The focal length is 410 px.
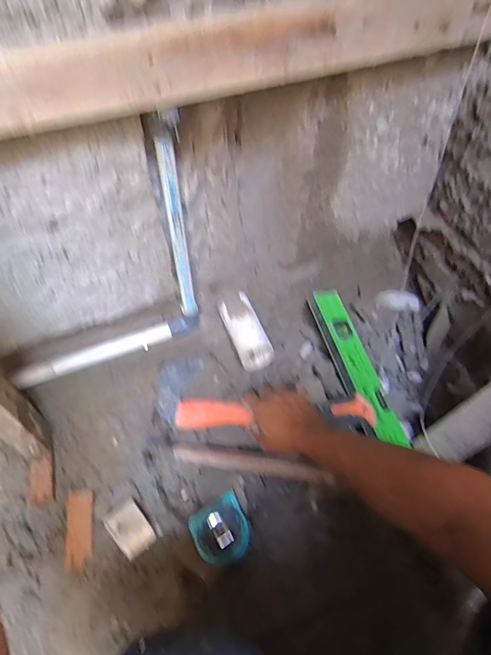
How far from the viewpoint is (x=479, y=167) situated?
23.95 inches

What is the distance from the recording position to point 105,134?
1.483 ft

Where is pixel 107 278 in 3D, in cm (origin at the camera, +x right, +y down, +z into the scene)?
(-20.1, -7.1, 60.2)

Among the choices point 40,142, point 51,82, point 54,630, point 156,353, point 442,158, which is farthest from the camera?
point 156,353

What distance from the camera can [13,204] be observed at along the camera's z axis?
1.558 feet

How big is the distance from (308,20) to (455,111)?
1.023 feet

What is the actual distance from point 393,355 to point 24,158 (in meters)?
0.68

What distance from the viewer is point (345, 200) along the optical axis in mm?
666

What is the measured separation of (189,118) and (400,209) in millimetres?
397

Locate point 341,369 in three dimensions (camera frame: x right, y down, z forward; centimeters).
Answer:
(17.1, 7.5, 73.2)

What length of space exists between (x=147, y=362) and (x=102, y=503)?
0.25 metres

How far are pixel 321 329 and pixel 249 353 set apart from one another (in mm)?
151

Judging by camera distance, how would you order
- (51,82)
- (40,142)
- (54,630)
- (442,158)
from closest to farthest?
(51,82), (40,142), (54,630), (442,158)

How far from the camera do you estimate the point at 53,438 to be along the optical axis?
754 mm

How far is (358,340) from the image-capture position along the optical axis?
0.77 m

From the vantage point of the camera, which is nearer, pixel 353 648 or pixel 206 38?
pixel 206 38

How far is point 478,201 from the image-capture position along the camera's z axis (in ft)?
2.06

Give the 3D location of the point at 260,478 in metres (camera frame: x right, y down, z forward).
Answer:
(0.025, 0.245, 0.672)

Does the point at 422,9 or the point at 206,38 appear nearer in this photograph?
the point at 206,38

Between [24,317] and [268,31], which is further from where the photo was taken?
[24,317]

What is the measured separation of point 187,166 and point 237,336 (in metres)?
0.29

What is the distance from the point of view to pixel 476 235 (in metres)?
0.65

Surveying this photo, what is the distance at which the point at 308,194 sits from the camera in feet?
2.04
